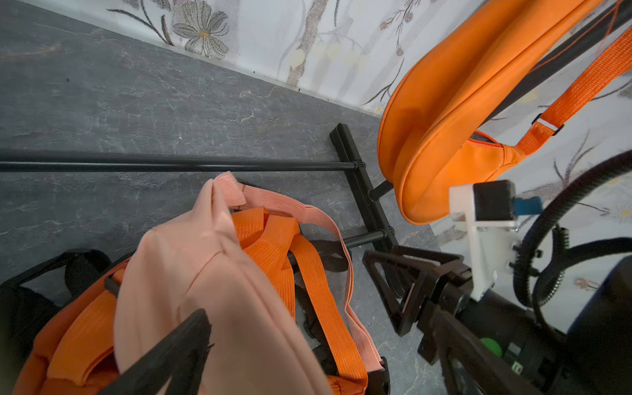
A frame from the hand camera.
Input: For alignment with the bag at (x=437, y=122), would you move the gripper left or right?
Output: right
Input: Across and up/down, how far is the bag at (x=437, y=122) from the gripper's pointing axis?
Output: right 10.1 centimeters, up 5.4 centimeters
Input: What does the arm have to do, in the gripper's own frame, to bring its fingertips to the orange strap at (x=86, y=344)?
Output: left 14.5 centimeters, down 5.1 centimeters, forward 2.1 centimeters
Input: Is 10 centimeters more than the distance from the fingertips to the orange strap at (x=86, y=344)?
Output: no
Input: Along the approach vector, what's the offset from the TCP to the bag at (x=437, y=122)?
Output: ~13.5 centimeters
